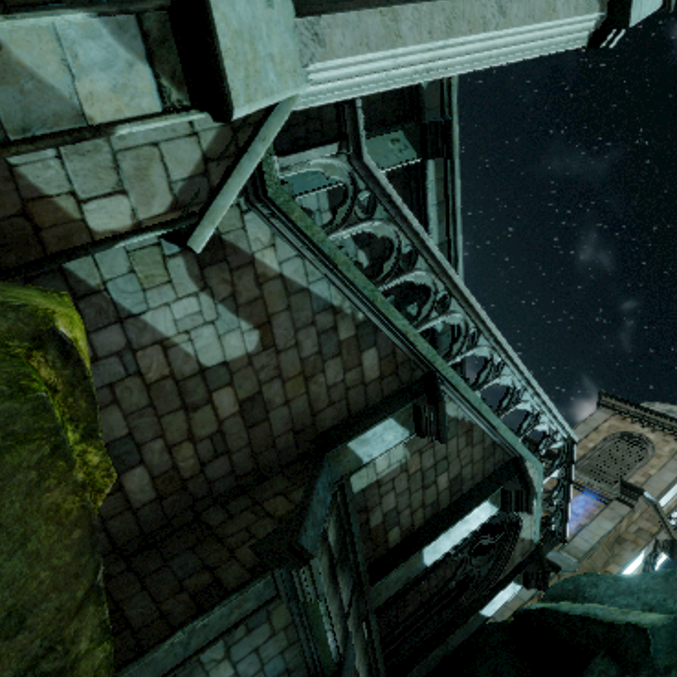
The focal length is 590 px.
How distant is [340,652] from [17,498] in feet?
23.7

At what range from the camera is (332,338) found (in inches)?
322

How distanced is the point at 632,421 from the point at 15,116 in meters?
26.4

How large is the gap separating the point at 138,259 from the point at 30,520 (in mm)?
4214

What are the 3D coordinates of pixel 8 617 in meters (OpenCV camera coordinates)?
(-1.32, 1.13, 2.30)

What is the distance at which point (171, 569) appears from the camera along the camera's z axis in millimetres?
6594

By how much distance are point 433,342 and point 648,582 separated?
6467mm

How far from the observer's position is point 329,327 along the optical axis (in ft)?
26.5

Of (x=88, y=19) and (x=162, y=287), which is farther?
(x=162, y=287)

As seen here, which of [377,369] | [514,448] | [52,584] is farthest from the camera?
[514,448]

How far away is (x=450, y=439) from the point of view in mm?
10532

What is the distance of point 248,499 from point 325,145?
14.6 ft

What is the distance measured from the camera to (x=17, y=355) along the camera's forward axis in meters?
2.92

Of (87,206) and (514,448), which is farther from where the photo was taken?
(514,448)

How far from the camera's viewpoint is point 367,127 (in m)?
10.8

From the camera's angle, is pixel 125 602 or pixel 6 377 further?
pixel 125 602

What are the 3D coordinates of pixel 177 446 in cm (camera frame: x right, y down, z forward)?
(-194, 134, 709)

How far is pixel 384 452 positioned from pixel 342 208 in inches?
142

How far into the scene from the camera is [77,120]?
13.5 feet

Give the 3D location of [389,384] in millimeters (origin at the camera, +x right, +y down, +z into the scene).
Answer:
(817, 760, 9123)

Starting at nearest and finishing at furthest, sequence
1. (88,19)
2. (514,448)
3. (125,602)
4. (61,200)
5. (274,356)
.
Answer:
(88,19) < (61,200) < (125,602) < (274,356) < (514,448)

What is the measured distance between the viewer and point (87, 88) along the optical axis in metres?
4.10

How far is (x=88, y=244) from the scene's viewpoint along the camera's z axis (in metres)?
5.29
